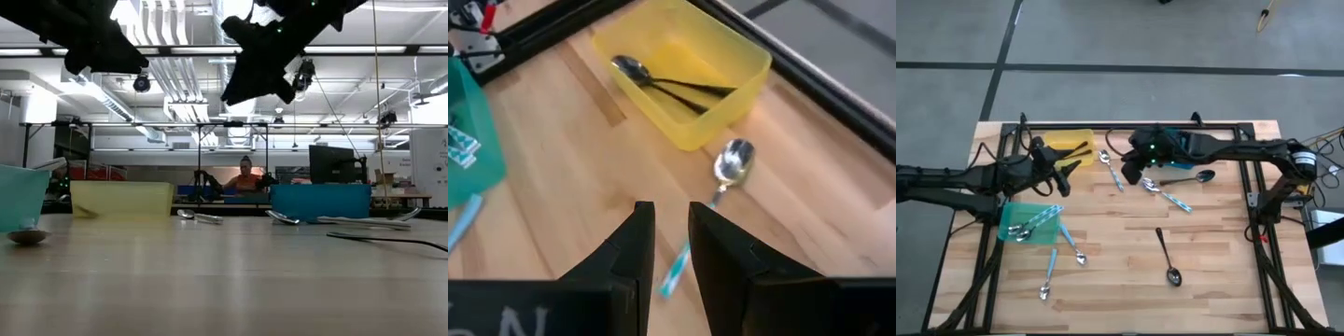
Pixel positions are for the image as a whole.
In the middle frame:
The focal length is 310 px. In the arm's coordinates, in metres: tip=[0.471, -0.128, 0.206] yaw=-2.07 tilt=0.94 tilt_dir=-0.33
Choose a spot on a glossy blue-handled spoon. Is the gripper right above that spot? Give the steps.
Glossy blue-handled spoon: pixel (726, 178)
Going straight down, the gripper lands at: (709, 300)
Offset right in the picture ≈ 0.030 m
Offset up in the picture ≈ 0.114 m
Picture right, in the arm's axes = (cos(yaw), sin(yaw)) = (cos(-2.07), sin(-2.07)) = (-0.479, -0.878)
Picture up, in the arm's axes = (-sin(yaw), cos(yaw)) = (0.878, -0.479)
Move = offset right · picture right + offset up · picture up = 0.030 · (-0.479, -0.878) + 0.114 · (0.878, -0.479) = (0.086, -0.081) m
New position = tip + move = (0.471, -0.128) + (0.086, -0.081) = (0.557, -0.209) m
Distance to move = √(0.086² + (-0.081)²) = 0.118 m
Lined up (within 0.02 m)? 0.118 ≥ 0.02, so no
